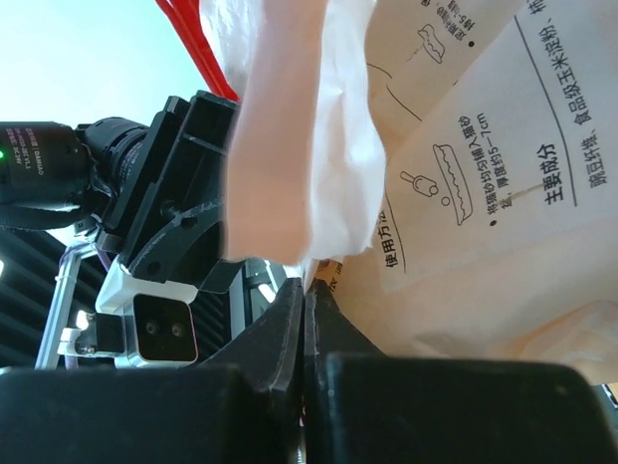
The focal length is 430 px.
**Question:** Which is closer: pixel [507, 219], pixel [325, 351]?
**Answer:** Pixel [325, 351] is nearer the lens.

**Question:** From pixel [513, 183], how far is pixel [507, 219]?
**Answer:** I get 1.2 cm.

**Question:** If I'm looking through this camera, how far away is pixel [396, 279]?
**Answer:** Pixel [396, 279] sits about 15.2 cm away.

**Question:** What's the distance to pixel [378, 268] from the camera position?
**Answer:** Looks like 15.3 cm.

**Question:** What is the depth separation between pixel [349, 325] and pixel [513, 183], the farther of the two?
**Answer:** Estimated 4.8 cm.

